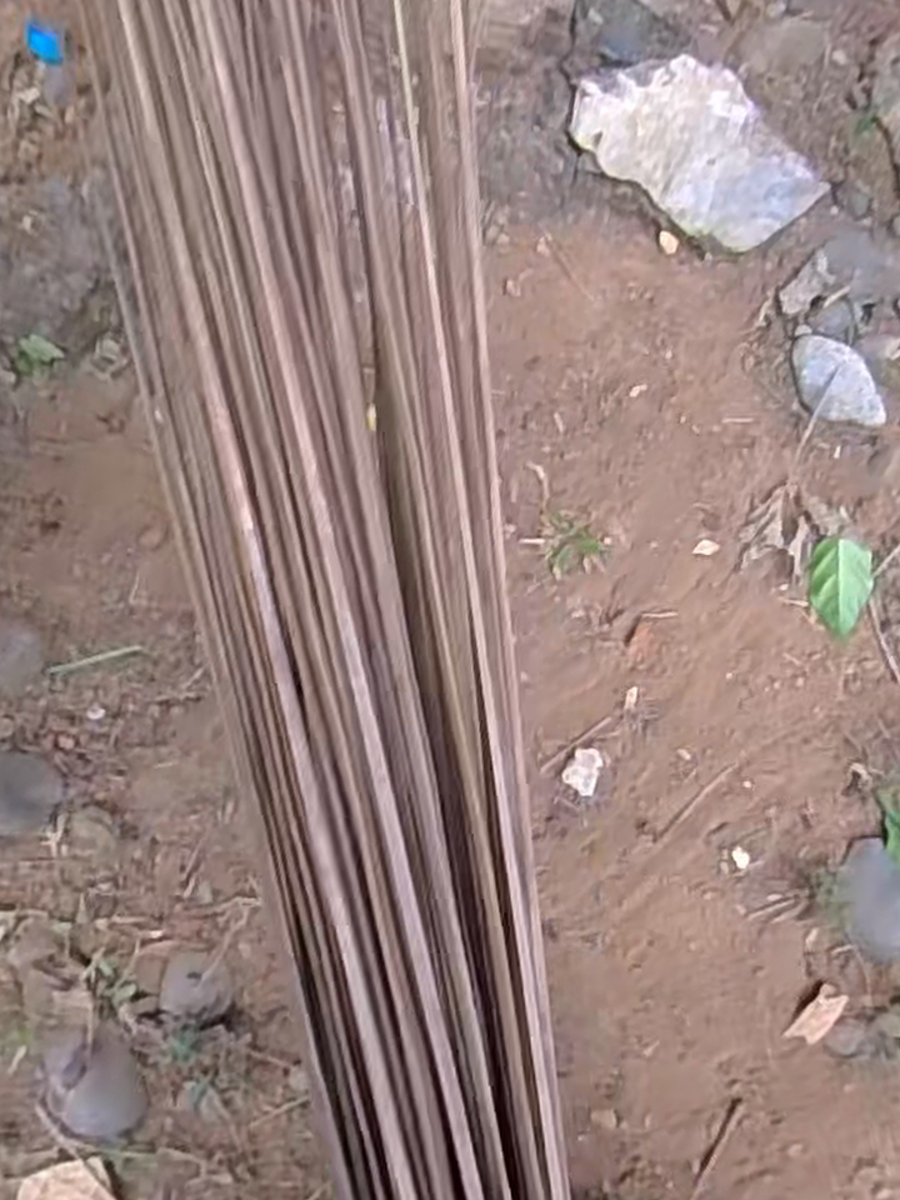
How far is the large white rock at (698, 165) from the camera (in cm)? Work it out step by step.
Opposite edges: (589, 75), (761, 244)
Real size ≈ 12.5 cm
Size in pixels = √((761 - 589)² + (244 - 75)²) = 241 px
Focal length ≈ 970 px
Distance = focal length · real size / size in pixels = 970 · 12.5 / 241 = 50.3 cm
